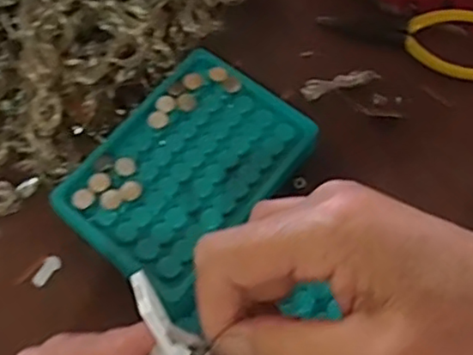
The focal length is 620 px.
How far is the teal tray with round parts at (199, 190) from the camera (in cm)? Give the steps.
Edges: (276, 96), (117, 269)
Physical span ≈ 14.0 cm
Span in pixels = √((276 − 117)² + (269 − 96)²) = 235 px
Depth = focal length × physical span / span in pixels = 620 × 14.0 / 235 = 36.9 cm
